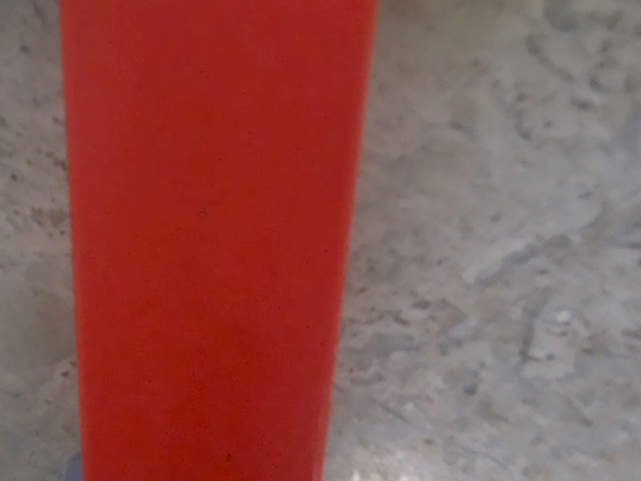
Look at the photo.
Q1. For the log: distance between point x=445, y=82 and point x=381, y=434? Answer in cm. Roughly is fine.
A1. About 4 cm.

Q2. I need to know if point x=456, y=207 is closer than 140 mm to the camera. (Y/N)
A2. Y.

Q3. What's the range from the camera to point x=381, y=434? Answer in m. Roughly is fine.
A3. About 0.08 m.

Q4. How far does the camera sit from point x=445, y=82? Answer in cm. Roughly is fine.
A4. About 7 cm.

